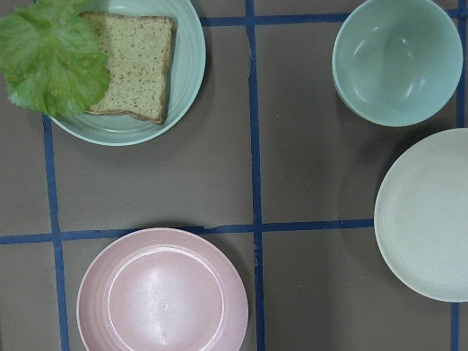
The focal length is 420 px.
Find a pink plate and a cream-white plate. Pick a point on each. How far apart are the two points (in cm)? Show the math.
Pink plate: at (162, 299), depth ≈ 51.1 cm
Cream-white plate: at (443, 209), depth ≈ 49.7 cm
Difference in the image plane ≈ 35.5 cm
Depth difference = 51.1 - 49.7 = 1.4 cm
Straight-line distance = √(difference in the image plane² + depth difference²) = √(35.5² + 1.4²) = 35.5 cm
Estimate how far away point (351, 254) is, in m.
0.51
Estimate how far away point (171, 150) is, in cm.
49.5
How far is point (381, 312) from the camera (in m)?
0.52
